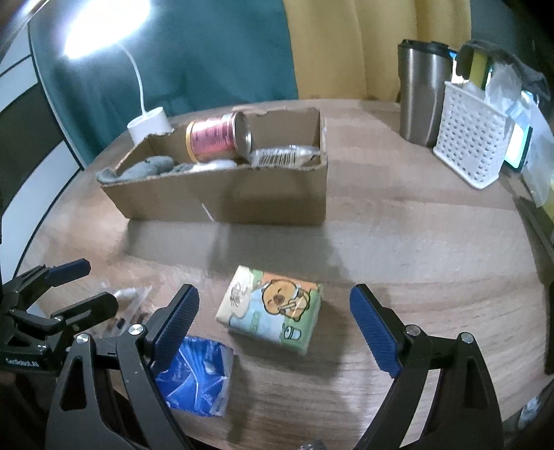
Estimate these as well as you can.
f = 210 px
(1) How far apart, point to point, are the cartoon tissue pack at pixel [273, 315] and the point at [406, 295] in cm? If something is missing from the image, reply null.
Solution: 10.5
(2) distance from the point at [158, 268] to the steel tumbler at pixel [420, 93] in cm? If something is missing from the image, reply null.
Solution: 39.4
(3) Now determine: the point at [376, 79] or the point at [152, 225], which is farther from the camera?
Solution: point at [376, 79]
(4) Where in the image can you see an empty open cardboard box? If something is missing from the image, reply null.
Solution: null
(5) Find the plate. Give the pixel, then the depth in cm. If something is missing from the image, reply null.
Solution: null
